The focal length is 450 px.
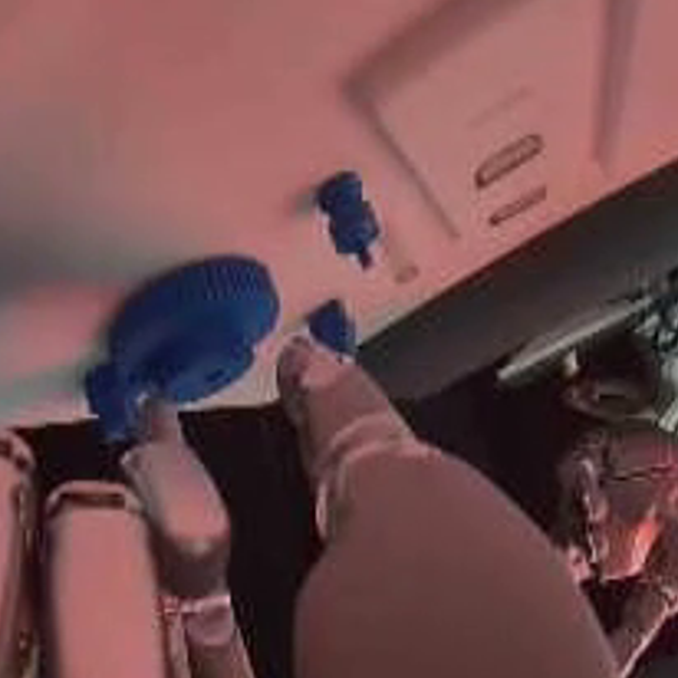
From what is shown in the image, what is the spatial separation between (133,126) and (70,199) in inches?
0.77

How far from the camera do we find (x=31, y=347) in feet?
0.38

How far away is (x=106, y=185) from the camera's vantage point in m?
0.09

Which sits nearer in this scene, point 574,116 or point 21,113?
point 21,113

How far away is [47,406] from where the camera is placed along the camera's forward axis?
15.2cm

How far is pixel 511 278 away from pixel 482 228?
11.9cm

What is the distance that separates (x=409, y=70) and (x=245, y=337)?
0.09m

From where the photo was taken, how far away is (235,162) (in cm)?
10.3

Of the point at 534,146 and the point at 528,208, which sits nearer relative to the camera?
the point at 534,146

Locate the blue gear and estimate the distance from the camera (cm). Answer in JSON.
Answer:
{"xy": [189, 324], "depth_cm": 12.8}

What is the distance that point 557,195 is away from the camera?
0.19 metres

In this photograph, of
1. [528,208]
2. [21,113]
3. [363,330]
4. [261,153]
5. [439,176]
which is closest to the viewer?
[21,113]

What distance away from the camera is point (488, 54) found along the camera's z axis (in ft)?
0.31

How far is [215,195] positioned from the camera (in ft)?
0.36

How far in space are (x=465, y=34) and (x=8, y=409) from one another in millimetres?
173

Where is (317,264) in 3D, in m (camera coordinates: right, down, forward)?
(-0.008, -0.022, 0.169)

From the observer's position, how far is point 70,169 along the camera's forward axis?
0.08m

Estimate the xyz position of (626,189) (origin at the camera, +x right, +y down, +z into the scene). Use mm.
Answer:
(152, -72, 214)
